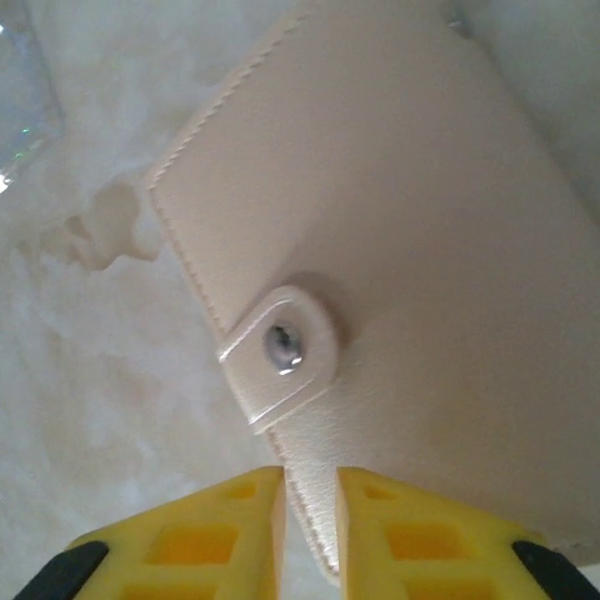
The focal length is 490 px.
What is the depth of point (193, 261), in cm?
10.9
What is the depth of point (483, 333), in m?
0.082
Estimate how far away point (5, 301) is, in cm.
20.4
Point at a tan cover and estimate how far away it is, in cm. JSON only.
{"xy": [363, 194], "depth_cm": 8.7}
